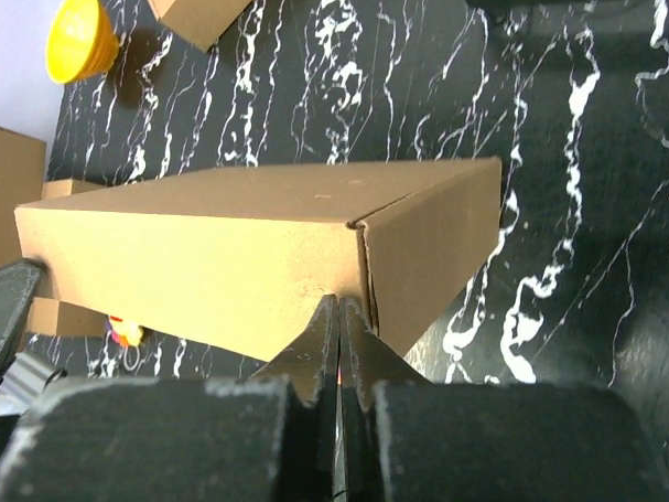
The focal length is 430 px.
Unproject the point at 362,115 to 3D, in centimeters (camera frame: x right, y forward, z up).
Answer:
(2.4, 36.8, 11.6)

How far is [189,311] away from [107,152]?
1.563 ft

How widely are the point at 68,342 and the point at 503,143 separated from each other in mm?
592

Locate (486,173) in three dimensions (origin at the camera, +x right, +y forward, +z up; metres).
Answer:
(0.090, 0.254, 0.046)

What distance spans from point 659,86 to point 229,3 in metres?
0.40

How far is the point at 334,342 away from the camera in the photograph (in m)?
0.10

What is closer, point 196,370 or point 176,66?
point 196,370

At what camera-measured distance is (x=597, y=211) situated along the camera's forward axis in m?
0.27

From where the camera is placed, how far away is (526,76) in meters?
0.30

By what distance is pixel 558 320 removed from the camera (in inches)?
10.67

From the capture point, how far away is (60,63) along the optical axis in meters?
0.59

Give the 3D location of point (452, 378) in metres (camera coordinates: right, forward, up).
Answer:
(0.084, 0.304, -0.091)

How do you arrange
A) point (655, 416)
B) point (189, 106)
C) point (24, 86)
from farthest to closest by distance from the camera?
point (24, 86), point (189, 106), point (655, 416)

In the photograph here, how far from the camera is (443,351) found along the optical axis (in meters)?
0.31

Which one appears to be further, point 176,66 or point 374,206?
point 176,66

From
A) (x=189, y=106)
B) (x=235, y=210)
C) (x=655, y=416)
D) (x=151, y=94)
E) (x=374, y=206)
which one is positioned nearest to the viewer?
(x=374, y=206)

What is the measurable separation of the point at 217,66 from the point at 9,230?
0.31 m

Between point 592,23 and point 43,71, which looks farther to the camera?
point 43,71

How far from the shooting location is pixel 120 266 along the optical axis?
0.22m

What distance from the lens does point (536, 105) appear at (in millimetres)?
292

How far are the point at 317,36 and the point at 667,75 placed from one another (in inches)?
11.05

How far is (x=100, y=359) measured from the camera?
54.2 cm

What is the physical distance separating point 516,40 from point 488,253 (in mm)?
157
